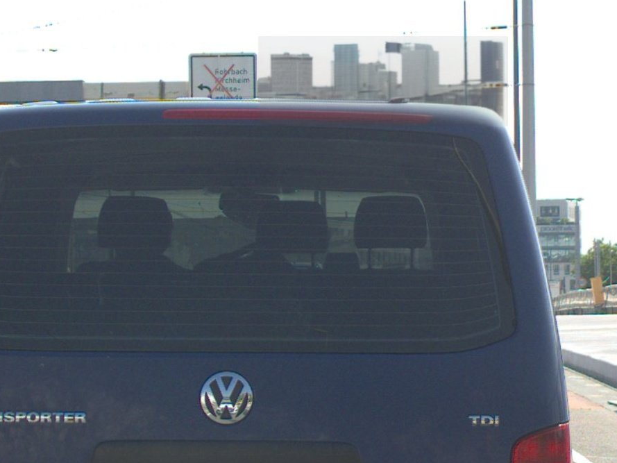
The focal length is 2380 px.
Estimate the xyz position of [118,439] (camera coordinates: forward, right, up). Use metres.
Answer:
(5.77, -0.46, -0.50)

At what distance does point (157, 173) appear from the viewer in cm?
581

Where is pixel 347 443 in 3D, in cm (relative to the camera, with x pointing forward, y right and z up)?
(575, 9, -51)

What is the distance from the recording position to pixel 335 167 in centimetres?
584

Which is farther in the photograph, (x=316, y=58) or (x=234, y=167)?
(x=316, y=58)

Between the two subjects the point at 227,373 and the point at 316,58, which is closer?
the point at 227,373

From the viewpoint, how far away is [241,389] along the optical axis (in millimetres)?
5771

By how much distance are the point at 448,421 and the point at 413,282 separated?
347mm

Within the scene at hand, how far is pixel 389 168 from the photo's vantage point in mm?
5885

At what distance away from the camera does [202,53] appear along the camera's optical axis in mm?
76737

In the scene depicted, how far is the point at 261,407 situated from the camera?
578 centimetres

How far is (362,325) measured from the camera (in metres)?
5.77

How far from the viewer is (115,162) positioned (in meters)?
5.86

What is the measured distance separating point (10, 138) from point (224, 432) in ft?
3.05

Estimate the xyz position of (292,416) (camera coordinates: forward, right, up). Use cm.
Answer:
(577, -4, -44)

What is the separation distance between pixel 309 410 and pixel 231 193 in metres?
0.57

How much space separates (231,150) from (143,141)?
0.72ft

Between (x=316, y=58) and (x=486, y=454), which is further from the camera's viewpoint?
(x=316, y=58)

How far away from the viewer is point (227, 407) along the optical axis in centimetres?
579

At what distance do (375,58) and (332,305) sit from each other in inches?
2808

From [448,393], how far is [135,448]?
0.77 metres
